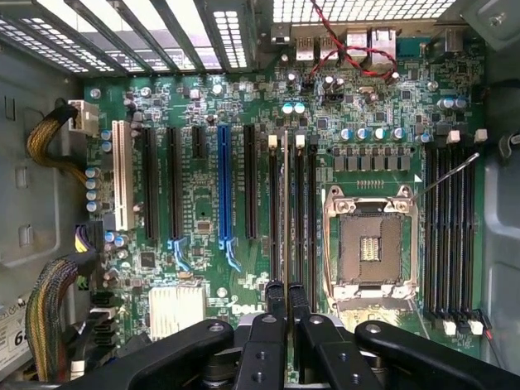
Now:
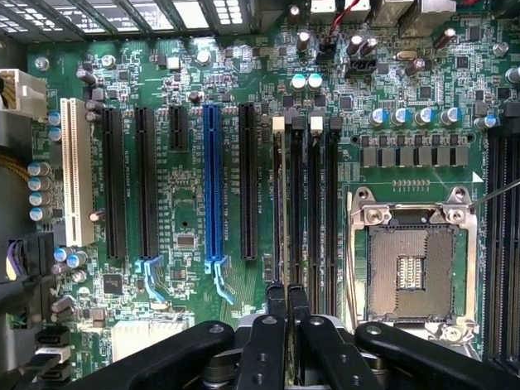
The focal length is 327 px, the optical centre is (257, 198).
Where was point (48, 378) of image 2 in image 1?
[99, 331]
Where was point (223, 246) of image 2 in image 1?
[232, 230]
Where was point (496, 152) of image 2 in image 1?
[430, 160]
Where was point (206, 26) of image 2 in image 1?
[219, 66]
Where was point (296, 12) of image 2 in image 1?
[286, 58]
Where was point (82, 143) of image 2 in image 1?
[127, 153]
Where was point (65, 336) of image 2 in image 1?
[112, 299]
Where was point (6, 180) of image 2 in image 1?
[70, 181]
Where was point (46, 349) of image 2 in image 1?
[98, 308]
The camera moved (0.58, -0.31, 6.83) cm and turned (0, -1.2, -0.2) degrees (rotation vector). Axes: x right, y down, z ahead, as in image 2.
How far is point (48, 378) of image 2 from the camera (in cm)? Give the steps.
Same point in image 1: (99, 331)
Lens distortion: small
Without the rotation = (99, 331) rotated by (0, 1.2, 0.2) degrees = (107, 329)
Disparity in x = 107 - 48 = 59 px
Pixels from centre = 107 - 257 = -150 px
Depth = (focal length * move right - pixels from centre * move ahead) / disparity = (327 * 0.58 - (-150) * 6.83) / 59 = (189.66 - (-1024.5)) / 59 = 1214.16 / 59 = 20.6 cm
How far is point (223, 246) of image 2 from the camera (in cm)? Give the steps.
Same point in image 1: (232, 230)
Lens distortion: small
Without the rotation = (232, 230) rotated by (0, 1.2, 0.2) degrees = (239, 230)
Disparity in x = 239 - 223 = 16 px
Pixels from centre = 239 - 257 = -18 px
Depth = (focal length * move right - pixels from centre * move ahead) / disparity = (327 * 0.58 - (-18) * 6.83) / 16 = (189.66 - (-122.94)) / 16 = 312.6 / 16 = 19.5 cm
